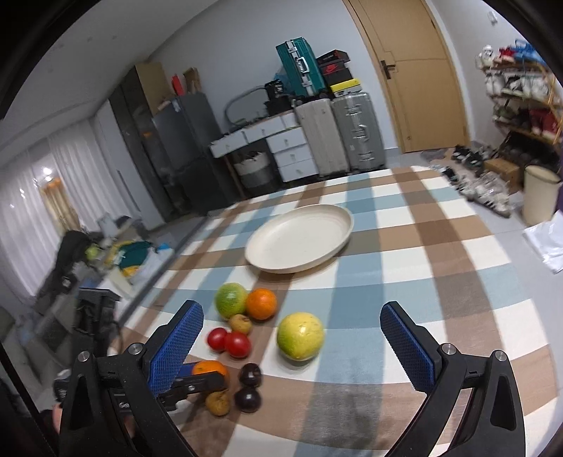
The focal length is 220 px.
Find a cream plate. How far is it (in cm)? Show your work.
Pixel: (298, 240)
Edges: (247, 260), (353, 219)
Apparent size = √((353 - 247)² + (260 - 219)²) = 114 px
Real size ≈ 21.2 cm
Depth = focal length · real size / apparent size = 220 · 21.2 / 114 = 40.9 cm
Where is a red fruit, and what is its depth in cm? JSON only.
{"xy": [237, 343], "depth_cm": 23.1}
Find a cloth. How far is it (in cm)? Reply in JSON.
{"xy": [419, 248], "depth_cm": 28.9}
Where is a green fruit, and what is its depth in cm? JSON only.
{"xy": [299, 330], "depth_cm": 20.0}
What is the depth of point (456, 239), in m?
0.268
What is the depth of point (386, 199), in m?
0.452
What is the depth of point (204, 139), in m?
2.455
